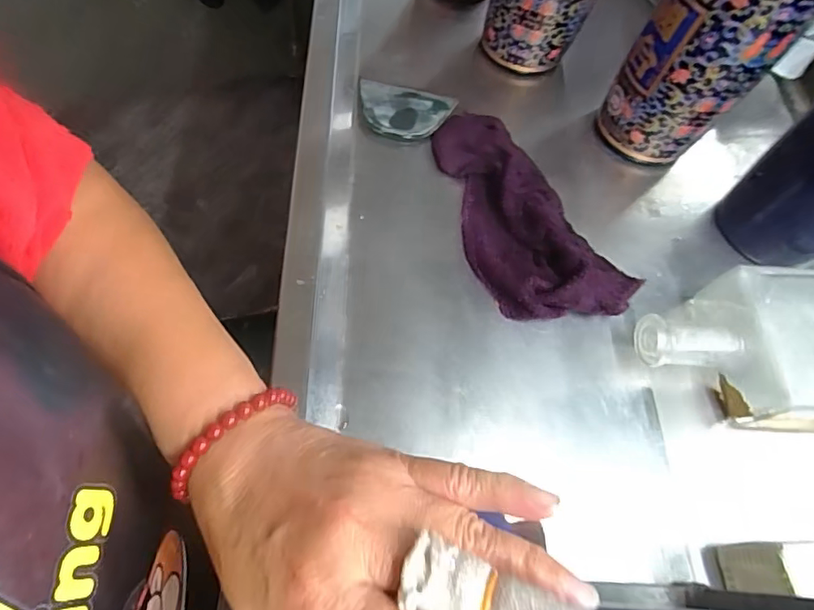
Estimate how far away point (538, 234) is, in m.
0.371
